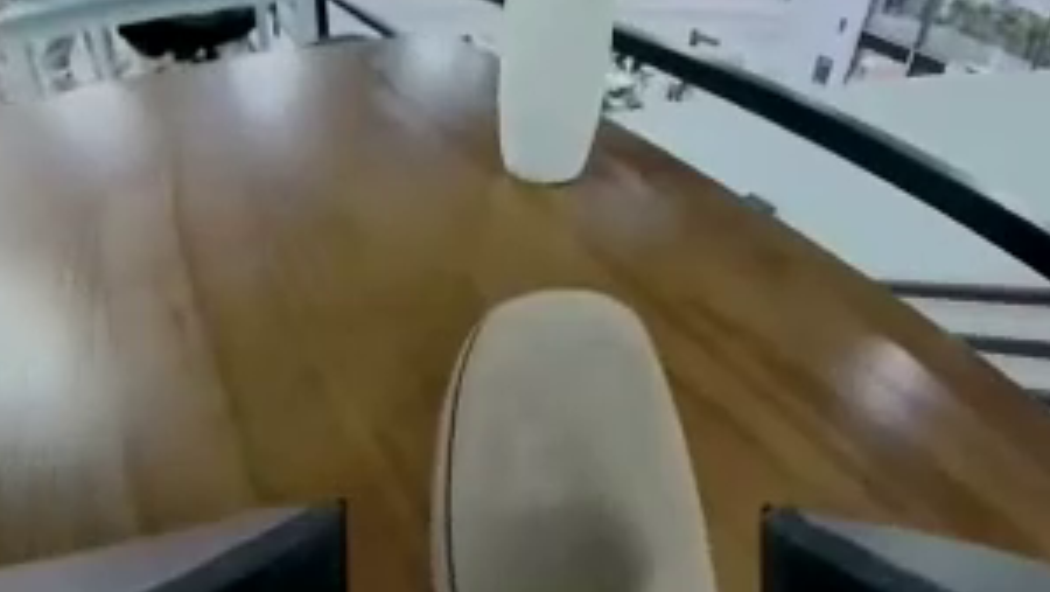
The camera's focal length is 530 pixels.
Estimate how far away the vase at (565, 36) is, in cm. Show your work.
Actual size ≈ 7.1 cm
Endpoints: (502, 32), (610, 39)
Size in the image = sqrt((610 - 502)^2 + (39 - 32)^2) = 108 px
Depth = focal length * actual size / size in the image = 530 * 7.1 / 108 = 34.8 cm
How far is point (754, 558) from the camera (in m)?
0.172
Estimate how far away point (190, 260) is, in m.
0.273
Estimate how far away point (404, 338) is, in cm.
24.7
